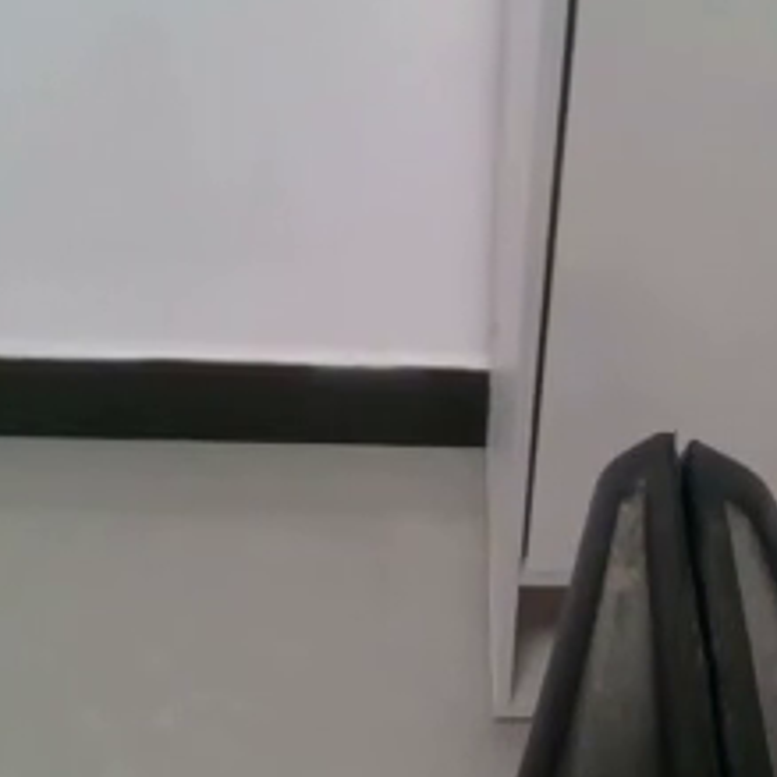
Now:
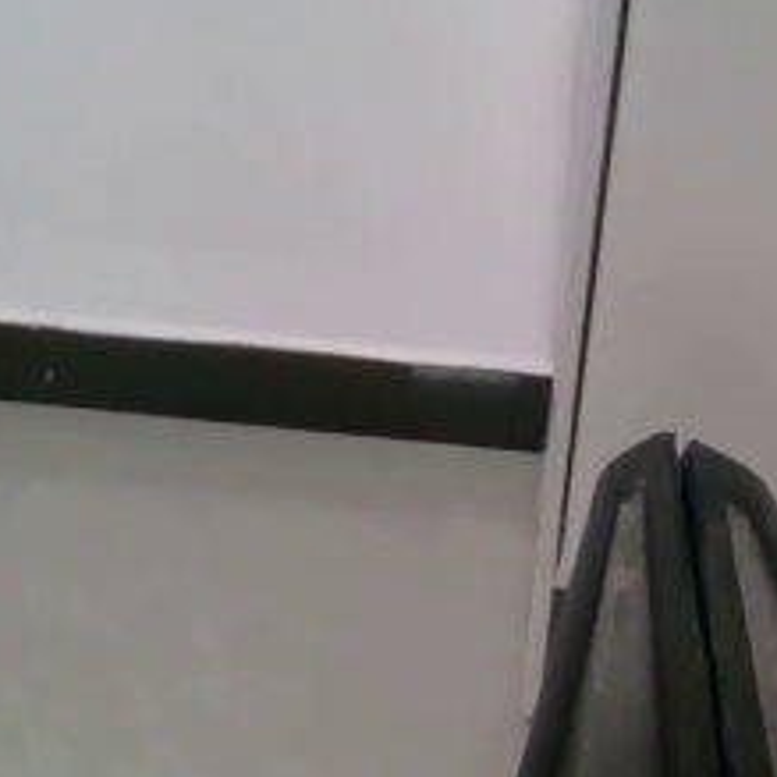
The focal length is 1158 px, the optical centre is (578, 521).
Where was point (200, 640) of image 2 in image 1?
[152, 667]
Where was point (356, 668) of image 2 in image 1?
[316, 682]
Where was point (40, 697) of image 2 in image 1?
out of view
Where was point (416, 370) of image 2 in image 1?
[350, 374]
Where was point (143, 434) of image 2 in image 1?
[69, 459]
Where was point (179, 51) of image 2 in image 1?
[81, 60]
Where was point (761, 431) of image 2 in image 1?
[718, 415]
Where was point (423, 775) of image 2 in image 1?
out of view
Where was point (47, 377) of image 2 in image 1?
out of view
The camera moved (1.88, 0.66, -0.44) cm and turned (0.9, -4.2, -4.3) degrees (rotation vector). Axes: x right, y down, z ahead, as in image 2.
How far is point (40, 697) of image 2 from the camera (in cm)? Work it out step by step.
Same point in image 1: out of view, so can't triangulate
Depth ≈ 56.3 cm
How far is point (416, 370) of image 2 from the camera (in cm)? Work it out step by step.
Same point in image 1: (350, 374)
Lens distortion: small
With the camera's turn undone = (350, 374) rotated by (-0.9, 4.2, 4.3) degrees = (448, 381)
Shift in x = 448 - 416 = 32 px
Pixels from centre = 448 - 578 = -130 px
Depth = (focal length · move right - pixels from centre · move ahead) / shift = (1158 · 1.88 - (-130) · (-0.44)) / 32 = (2177.04 - 57.2) / 32 = 2119.84 / 32 = 66.2 cm
